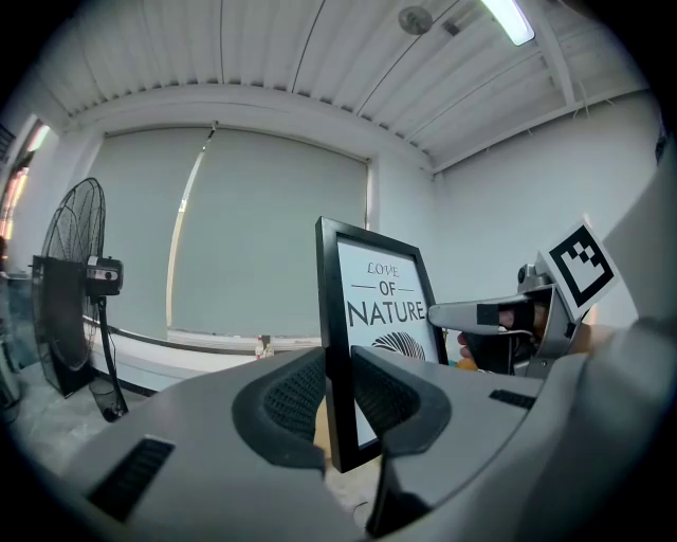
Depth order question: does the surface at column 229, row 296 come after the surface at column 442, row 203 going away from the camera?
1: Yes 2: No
2
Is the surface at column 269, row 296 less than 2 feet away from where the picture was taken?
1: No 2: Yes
1
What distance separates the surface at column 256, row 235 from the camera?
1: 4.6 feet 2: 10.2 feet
1
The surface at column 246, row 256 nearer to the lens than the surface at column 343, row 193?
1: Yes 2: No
1
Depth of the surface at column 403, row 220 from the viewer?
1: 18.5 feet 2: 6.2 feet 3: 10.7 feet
2
